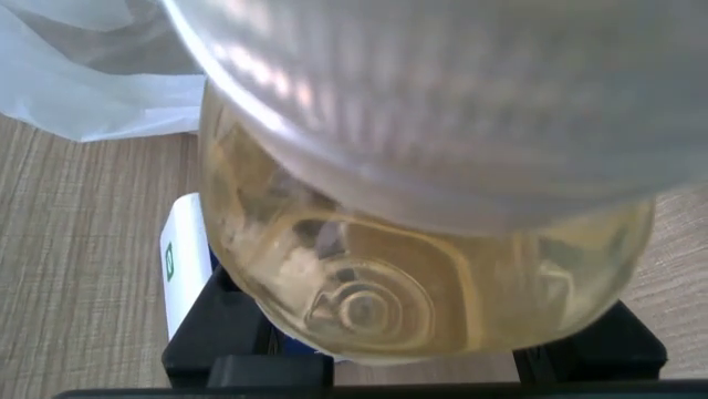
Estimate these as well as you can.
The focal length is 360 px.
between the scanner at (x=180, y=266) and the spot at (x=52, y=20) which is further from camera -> spot at (x=52, y=20)
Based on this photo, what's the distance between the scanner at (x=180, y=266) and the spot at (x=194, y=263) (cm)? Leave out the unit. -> 1.2
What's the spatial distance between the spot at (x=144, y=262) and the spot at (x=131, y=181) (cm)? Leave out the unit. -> 5.5
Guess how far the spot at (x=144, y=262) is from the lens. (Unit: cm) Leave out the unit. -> 20.3
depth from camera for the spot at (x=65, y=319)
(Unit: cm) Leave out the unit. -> 17.3
